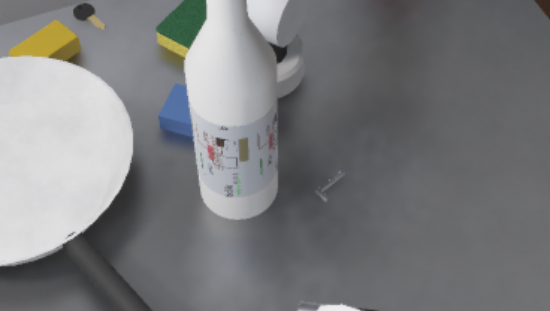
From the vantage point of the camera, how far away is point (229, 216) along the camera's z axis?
0.871 m

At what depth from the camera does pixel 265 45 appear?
0.726 meters

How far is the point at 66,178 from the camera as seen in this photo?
0.898m

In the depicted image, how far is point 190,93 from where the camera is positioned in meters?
0.747

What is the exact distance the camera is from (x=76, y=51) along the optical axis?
0.994 metres

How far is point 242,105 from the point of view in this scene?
0.731 m

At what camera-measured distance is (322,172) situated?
0.905 meters

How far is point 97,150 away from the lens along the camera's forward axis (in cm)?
91.7
